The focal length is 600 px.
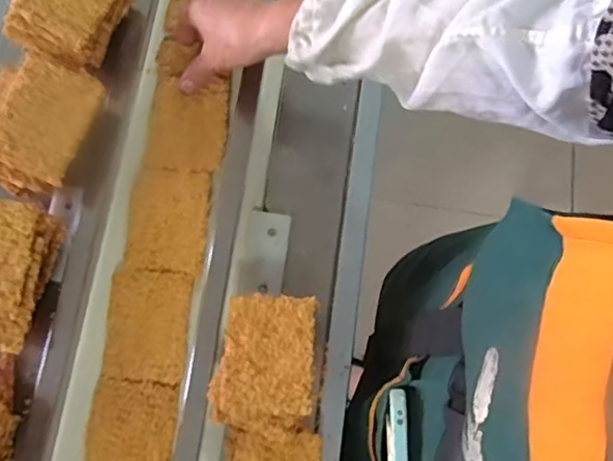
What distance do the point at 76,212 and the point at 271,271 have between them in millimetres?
187

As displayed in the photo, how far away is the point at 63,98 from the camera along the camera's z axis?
0.46m

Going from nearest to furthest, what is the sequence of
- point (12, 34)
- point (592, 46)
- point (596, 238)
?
point (596, 238), point (592, 46), point (12, 34)

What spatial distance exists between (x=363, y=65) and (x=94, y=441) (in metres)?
0.36

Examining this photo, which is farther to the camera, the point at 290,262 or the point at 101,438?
the point at 290,262

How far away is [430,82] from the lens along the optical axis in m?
0.39

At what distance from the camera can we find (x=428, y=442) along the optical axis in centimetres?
40.5

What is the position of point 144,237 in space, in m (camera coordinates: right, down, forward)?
(-0.141, 0.006, 0.513)

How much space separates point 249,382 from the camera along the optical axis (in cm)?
46.1

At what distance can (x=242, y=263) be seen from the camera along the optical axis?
0.52 m

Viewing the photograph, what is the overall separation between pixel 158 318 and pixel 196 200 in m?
0.10

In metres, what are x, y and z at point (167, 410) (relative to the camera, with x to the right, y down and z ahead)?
(-0.115, 0.147, 0.492)

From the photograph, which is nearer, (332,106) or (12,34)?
(12,34)

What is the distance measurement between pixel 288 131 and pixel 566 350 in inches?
14.23

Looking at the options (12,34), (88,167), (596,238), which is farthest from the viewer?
(88,167)

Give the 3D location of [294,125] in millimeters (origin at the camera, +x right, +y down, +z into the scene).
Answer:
(-11, -96, 540)

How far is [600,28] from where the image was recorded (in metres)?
0.31

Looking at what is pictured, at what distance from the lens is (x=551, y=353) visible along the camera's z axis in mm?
227

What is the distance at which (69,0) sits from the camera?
0.47 metres

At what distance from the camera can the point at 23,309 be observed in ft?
1.47

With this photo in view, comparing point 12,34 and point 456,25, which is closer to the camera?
point 456,25

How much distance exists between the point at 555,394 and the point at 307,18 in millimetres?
297

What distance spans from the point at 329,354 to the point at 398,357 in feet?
0.23
